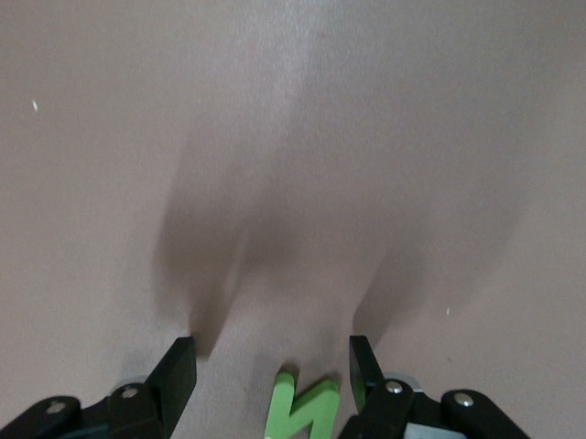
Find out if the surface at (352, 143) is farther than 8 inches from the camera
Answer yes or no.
no
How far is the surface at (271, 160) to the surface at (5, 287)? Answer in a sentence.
I'd say 5.2 inches.
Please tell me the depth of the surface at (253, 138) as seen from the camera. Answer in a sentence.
It's about 5.7 inches away.
